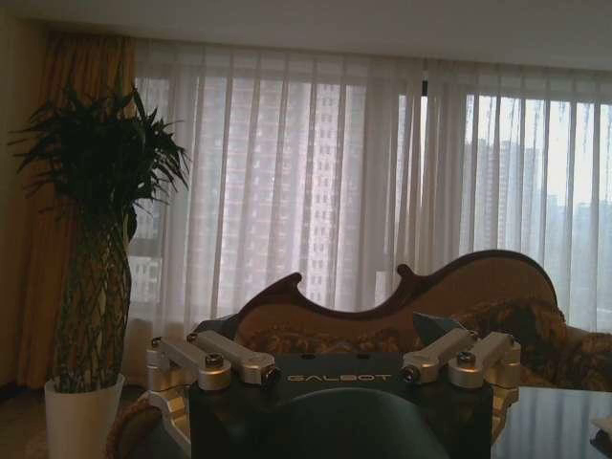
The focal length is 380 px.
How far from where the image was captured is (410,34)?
2153 mm

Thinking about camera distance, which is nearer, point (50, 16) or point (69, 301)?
point (69, 301)

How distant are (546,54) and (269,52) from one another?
175.9 centimetres

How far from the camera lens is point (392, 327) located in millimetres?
1793

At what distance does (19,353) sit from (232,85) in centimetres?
220.3

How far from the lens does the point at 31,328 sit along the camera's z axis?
2.341m

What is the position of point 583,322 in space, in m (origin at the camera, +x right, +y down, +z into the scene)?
(1.866, 0.609, 2.537)

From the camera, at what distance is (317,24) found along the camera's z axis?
6.937 feet

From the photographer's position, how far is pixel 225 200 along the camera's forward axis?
254.3 cm

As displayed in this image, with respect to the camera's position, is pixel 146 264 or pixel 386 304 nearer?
pixel 386 304

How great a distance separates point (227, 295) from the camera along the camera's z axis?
2.517 metres

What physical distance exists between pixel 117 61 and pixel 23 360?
1987 millimetres

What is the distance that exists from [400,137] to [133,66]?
1.850 meters

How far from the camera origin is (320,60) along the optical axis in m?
2.595

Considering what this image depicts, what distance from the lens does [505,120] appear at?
2636mm

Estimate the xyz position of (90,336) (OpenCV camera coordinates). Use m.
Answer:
(-1.033, 0.487, 1.766)

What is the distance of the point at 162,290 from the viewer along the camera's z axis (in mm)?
2516

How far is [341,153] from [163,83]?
131.0 cm

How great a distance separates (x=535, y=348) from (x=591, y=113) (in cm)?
197.3

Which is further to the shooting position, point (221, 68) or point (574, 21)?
point (221, 68)

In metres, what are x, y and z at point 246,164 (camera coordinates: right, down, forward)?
(-0.423, -0.463, 2.557)
